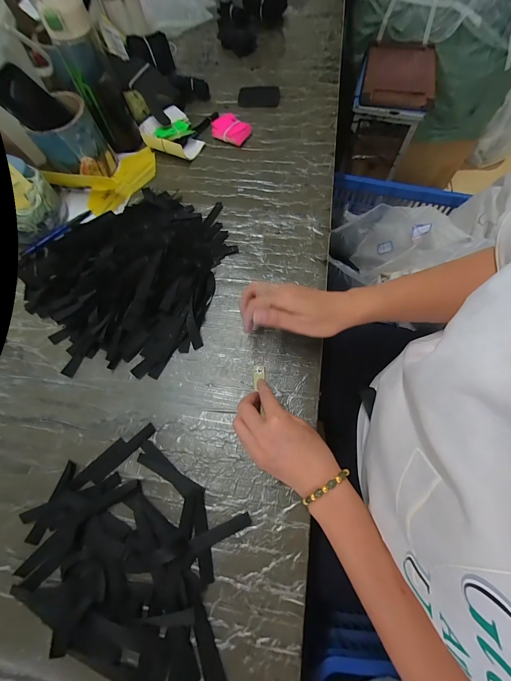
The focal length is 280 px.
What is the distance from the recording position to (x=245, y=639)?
0.279m

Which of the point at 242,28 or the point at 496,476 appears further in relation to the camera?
the point at 242,28

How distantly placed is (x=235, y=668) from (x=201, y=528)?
0.124m

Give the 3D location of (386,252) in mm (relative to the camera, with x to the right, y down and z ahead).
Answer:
(312, -210, 657)

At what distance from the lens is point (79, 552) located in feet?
1.008

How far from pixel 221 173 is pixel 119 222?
0.211 metres

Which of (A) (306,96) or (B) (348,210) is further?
(B) (348,210)

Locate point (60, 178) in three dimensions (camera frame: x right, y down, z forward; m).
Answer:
(-0.344, -0.285, 0.487)

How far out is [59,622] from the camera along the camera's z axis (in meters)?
0.284

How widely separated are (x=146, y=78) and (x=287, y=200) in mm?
386

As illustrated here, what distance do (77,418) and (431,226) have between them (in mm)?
732

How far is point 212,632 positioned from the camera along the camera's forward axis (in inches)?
11.19

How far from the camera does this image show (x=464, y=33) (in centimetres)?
95.5

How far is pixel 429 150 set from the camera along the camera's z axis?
1277 millimetres

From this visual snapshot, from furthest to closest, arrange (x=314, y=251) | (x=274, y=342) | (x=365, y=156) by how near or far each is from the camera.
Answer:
(x=365, y=156) > (x=314, y=251) > (x=274, y=342)

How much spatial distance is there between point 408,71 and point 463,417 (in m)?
1.366

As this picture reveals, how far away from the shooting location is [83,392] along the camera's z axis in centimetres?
38.8

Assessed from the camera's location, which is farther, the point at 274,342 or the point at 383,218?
the point at 383,218

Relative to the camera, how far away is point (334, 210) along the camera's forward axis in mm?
758

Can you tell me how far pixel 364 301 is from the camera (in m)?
0.325

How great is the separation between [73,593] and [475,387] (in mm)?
428

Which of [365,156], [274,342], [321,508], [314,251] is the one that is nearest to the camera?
[321,508]

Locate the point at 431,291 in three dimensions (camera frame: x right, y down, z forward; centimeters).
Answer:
(21.6, -6.0, 33.9)
